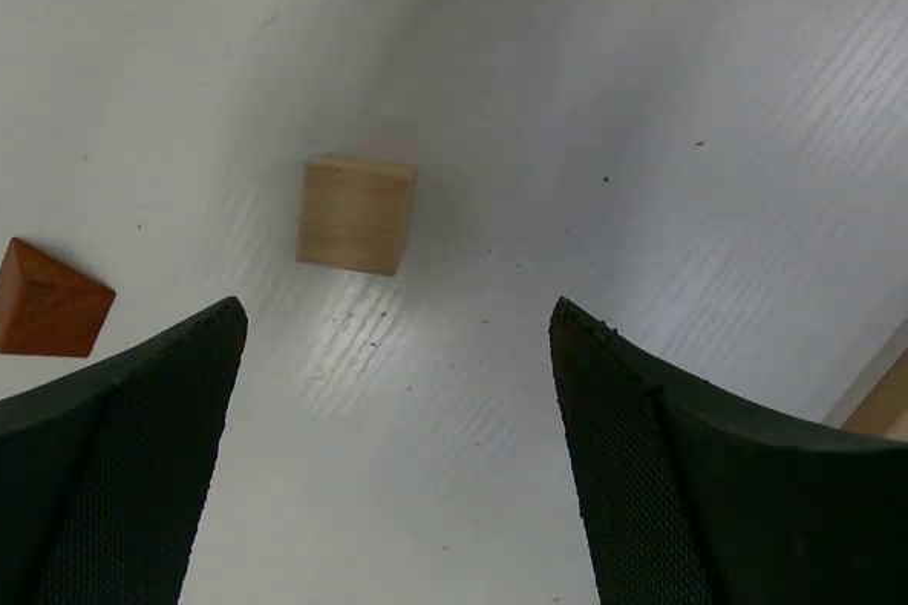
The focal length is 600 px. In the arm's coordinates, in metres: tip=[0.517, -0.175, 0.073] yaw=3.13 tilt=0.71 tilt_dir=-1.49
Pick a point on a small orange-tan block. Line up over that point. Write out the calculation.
Small orange-tan block: at (354, 198)
Where the gripper would land: (413, 264)
Error right in the image ≈ -0.013 m
Error up in the image ≈ 0.025 m
Image right, in the arm's axes = (cos(yaw), sin(yaw)) = (cos(3.13), sin(3.13)) = (-1.000, 0.012)
Image up, in the arm's axes = (-sin(yaw), cos(yaw)) = (-0.012, -1.000)
Move = error right × image right + error up × image up = -0.013 × (-1.000, 0.012) + 0.025 × (-0.012, -1.000) = (0.013, -0.025) m
New position = tip + move = (0.517, -0.175) + (0.013, -0.025) = (0.530, -0.200) m
Length of the move = √(0.013² + (-0.025)²) = 0.028 m
Already lined up (within 0.02 m)? 0.028 ≥ 0.02, so no
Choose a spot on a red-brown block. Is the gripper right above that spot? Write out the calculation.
Red-brown block: at (48, 310)
Where the gripper would land: (413, 264)
Error right in the image ≈ -0.121 m
Error up in the image ≈ -0.015 m
Image right, in the arm's axes = (cos(yaw), sin(yaw)) = (cos(3.13), sin(3.13)) = (-1.000, 0.012)
Image up, in the arm's axes = (-sin(yaw), cos(yaw)) = (-0.012, -1.000)
Move = error right × image right + error up × image up = -0.121 × (-1.000, 0.012) + (-0.015) × (-0.012, -1.000) = (0.121, 0.014) m
New position = tip + move = (0.517, -0.175) + (0.121, 0.014) = (0.638, -0.161) m
Length of the move = √(0.121² + 0.014²) = 0.122 m
Lined up (within 0.02 m)? 0.122 ≥ 0.02, so no
